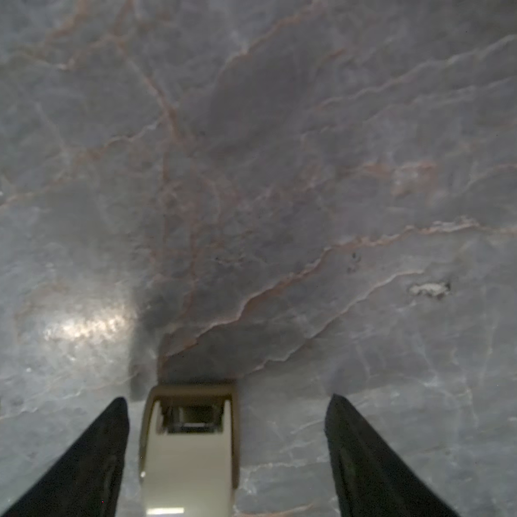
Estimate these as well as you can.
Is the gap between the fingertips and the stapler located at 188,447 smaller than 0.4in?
Nope.

